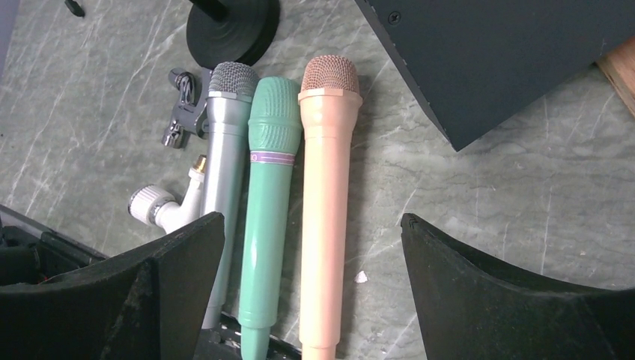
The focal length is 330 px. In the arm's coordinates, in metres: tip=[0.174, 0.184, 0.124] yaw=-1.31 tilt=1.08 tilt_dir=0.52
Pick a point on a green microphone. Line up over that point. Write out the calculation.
Green microphone: pixel (274, 119)
Where the gripper would land: (381, 222)
Gap right in the image ≈ -0.071 m
Gap up in the image ≈ 0.080 m
Image right, in the arm's axes = (cos(yaw), sin(yaw)) = (cos(-1.31), sin(-1.31)) = (0.258, -0.966)
Image up, in the arm's axes = (-sin(yaw), cos(yaw)) = (0.966, 0.258)
Move = gap right × image right + gap up × image up = -0.071 × (0.258, -0.966) + 0.080 × (0.966, 0.258) = (0.059, 0.089) m
Target = tip + move = (0.174, 0.184) + (0.059, 0.089) = (0.233, 0.273) m
Length of the move = √(0.059² + 0.089²) = 0.107 m
Lined up before the move (within 0.02 m)? 0.107 ≥ 0.02, so no
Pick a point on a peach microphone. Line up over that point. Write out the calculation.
Peach microphone: pixel (329, 97)
Where the gripper would land: (381, 222)
Gap right in the image ≈ -0.021 m
Gap up in the image ≈ 0.087 m
Image right, in the arm's axes = (cos(yaw), sin(yaw)) = (cos(-1.31), sin(-1.31)) = (0.258, -0.966)
Image up, in the arm's axes = (-sin(yaw), cos(yaw)) = (0.966, 0.258)
Move = gap right × image right + gap up × image up = -0.021 × (0.258, -0.966) + 0.087 × (0.966, 0.258) = (0.079, 0.043) m
Target = tip + move = (0.174, 0.184) + (0.079, 0.043) = (0.253, 0.227) m
Length of the move = √(0.079² + 0.043²) = 0.090 m
Lined up before the move (within 0.02 m)? 0.090 ≥ 0.02, so no
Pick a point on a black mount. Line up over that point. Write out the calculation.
Black mount: pixel (232, 25)
Where the gripper would land: (381, 222)
Gap right in the image ≈ -0.136 m
Gap up in the image ≈ 0.189 m
Image right, in the arm's axes = (cos(yaw), sin(yaw)) = (cos(-1.31), sin(-1.31)) = (0.258, -0.966)
Image up, in the arm's axes = (-sin(yaw), cos(yaw)) = (0.966, 0.258)
Move = gap right × image right + gap up × image up = -0.136 × (0.258, -0.966) + 0.189 × (0.966, 0.258) = (0.147, 0.180) m
Target = tip + move = (0.174, 0.184) + (0.147, 0.180) = (0.321, 0.364) m
Length of the move = √(0.147² + 0.180²) = 0.232 m
Lined up before the move (within 0.02 m)? 0.232 ≥ 0.02, so no
